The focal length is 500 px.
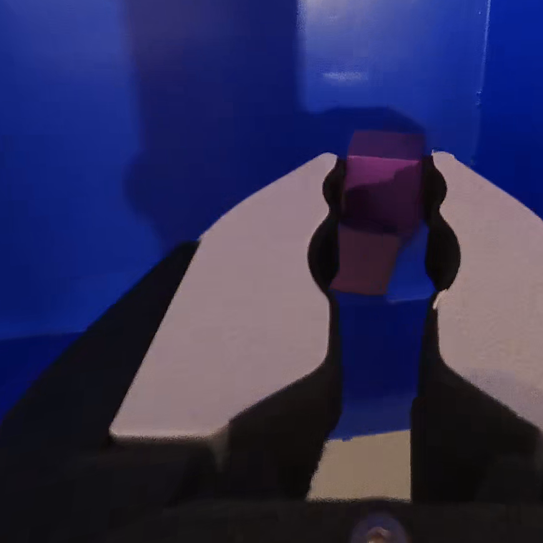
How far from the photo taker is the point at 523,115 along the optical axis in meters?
0.133

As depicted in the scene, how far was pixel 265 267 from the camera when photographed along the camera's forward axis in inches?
3.61

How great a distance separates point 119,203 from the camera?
18.4 cm

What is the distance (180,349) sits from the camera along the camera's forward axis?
3.16 inches

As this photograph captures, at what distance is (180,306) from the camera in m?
0.087

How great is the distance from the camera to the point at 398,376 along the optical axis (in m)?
0.178

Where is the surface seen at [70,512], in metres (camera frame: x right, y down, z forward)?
(-0.020, 0.025, 0.065)

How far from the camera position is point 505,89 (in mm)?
140

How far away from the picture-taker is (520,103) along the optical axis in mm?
133

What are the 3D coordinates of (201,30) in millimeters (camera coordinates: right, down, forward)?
(-21, -74, 151)

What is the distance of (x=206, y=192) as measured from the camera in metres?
0.181

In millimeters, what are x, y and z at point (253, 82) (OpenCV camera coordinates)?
(-5, -61, 159)
